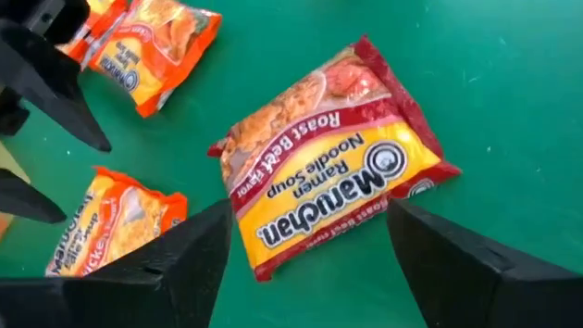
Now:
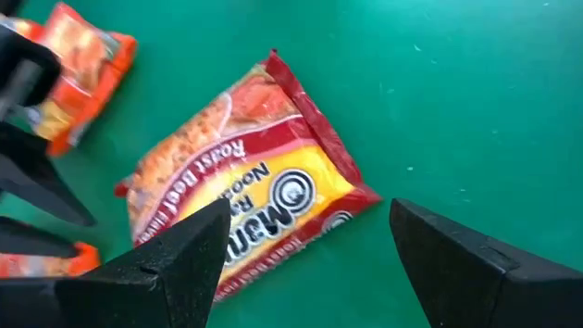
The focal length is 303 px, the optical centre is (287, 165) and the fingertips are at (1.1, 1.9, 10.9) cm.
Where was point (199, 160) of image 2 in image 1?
[296, 127]
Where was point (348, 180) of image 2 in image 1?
[435, 153]
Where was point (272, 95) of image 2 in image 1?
[364, 76]
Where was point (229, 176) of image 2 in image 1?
[325, 143]
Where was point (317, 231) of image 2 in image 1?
[404, 194]
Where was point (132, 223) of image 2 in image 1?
[228, 179]
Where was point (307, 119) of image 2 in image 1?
[396, 99]
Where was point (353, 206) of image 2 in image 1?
[437, 176]
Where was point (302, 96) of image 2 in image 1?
[391, 78]
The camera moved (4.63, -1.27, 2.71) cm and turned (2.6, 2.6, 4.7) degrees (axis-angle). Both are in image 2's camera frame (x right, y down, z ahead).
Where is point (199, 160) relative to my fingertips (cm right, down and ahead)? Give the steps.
In image 1: (296, 127)
Lens distortion: small
Corrected for the turn = (296, 127) rotated by (-2.6, -2.6, -4.7) degrees = (280, 141)
Disparity in x = 280 - 199 = 81 px
Pixels from centre = 280 - 287 = -7 px
Depth = (focal length · move right - pixels from centre · move ahead) / disparity = (303 · 4.63 - (-7) · 2.71) / 81 = (1402.89 - (-18.97)) / 81 = 1421.86 / 81 = 17.6 cm
Right of the camera = (x - centre x) · depth / focal length = (199 - 287) · 17.6 / 303 = -5.1 cm
Down from the camera = (y - centre y) · depth / focal length = (160 - 165) · 17.6 / 303 = -0.3 cm
Offset = (right, down, depth) - fingertips = (-5.1, -0.3, 17.6) - (1.1, 1.9, 10.9) = (-6.2, -2.2, 6.7) cm
Between the fingers? no
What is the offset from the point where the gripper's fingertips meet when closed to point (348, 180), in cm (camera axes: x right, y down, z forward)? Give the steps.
In image 1: (435, 153)
Lens distortion: small
Corrected for the turn = (435, 153) rotated by (-2.6, -2.6, -4.7) degrees = (417, 156)
Disparity in x = 417 - 348 = 69 px
Pixels from centre = 417 - 287 = 130 px
Depth = (focal length · move right - pixels from centre · move ahead) / disparity = (303 · 4.63 - 130 · 2.71) / 69 = (1402.89 - 352.3) / 69 = 1050.59 / 69 = 15.2 cm
Right of the camera = (x - centre x) · depth / focal length = (348 - 287) · 15.2 / 303 = 3.1 cm
Down from the camera = (y - centre y) · depth / focal length = (180 - 165) · 15.2 / 303 = 0.8 cm
Offset = (right, down, depth) - fingertips = (3.1, 0.8, 15.2) - (1.1, 1.9, 10.9) = (2.0, -1.1, 4.3) cm
Between the fingers? no
